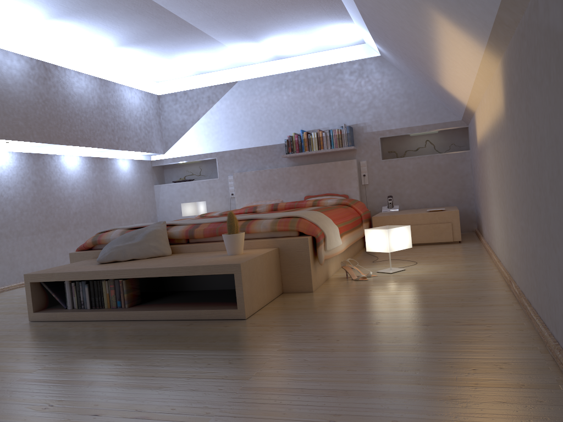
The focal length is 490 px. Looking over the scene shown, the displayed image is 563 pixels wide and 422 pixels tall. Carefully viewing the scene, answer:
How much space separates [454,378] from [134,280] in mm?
2071

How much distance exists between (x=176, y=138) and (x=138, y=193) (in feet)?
3.05

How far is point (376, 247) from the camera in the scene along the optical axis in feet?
11.8

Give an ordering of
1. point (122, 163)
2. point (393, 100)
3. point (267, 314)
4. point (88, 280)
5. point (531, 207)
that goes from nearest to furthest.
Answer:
point (531, 207) < point (267, 314) < point (88, 280) < point (393, 100) < point (122, 163)

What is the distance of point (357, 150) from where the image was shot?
6038 mm

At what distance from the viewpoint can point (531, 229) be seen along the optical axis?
203cm

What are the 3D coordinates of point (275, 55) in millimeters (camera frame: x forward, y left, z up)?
(6081, 72, 1937)

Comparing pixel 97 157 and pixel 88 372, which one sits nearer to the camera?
pixel 88 372

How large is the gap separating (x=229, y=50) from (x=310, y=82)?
1121 mm

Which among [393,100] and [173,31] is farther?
[393,100]

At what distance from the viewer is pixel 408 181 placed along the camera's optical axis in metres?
5.87

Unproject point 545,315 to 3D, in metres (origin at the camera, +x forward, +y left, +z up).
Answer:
(1.89, -1.02, -0.41)

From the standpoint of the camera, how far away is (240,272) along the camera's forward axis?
8.58 ft

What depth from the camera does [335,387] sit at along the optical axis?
5.29ft

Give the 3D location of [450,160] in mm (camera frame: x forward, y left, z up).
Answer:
(5706, -1972, 589)

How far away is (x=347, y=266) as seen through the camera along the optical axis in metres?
3.55

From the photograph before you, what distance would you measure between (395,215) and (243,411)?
3793mm

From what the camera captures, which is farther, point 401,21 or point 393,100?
point 393,100

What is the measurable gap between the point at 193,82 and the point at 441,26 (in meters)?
4.48

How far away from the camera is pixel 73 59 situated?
530cm

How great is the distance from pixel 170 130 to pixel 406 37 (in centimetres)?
396

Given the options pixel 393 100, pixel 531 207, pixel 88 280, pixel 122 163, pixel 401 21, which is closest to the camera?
pixel 531 207

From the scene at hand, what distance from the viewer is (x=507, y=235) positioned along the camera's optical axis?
9.35 feet
